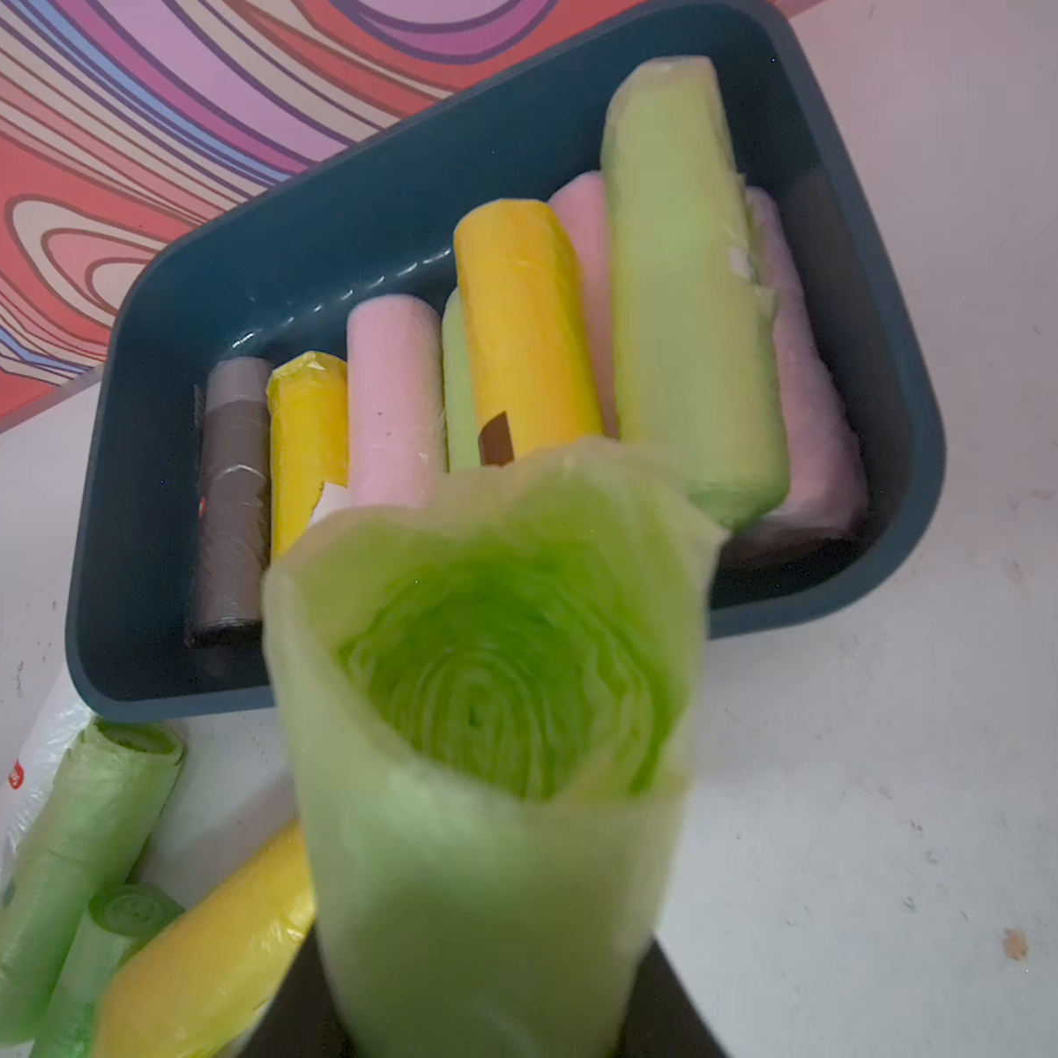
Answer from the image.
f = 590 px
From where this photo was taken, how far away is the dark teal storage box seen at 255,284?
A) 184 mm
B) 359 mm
B
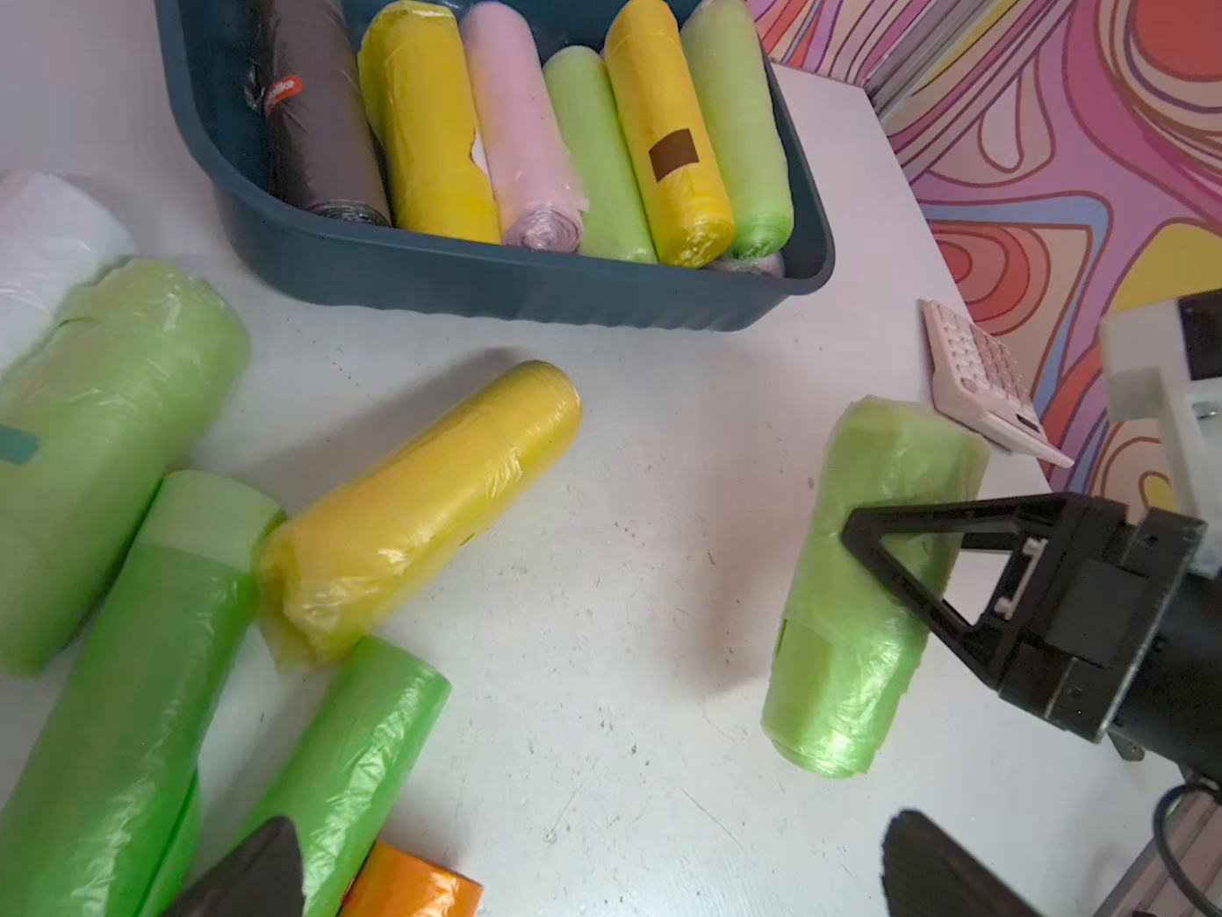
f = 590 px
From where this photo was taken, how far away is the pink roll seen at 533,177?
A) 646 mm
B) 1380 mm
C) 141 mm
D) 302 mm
D
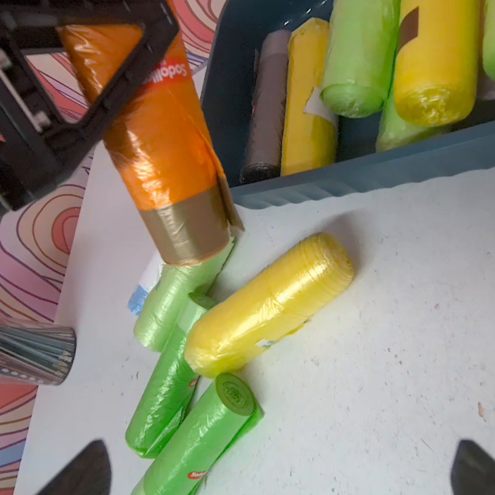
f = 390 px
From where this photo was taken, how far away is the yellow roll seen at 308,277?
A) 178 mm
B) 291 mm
B
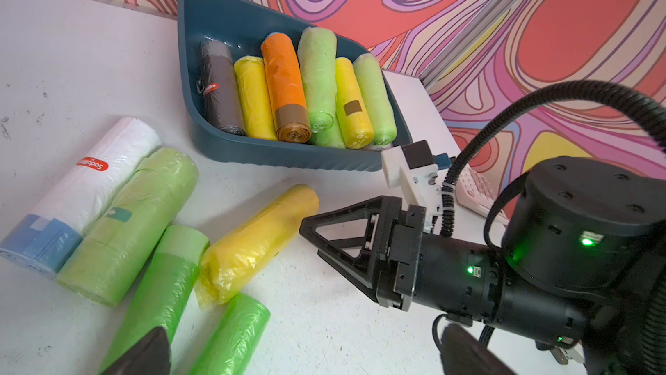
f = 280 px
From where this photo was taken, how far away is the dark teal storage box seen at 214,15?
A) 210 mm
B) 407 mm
B
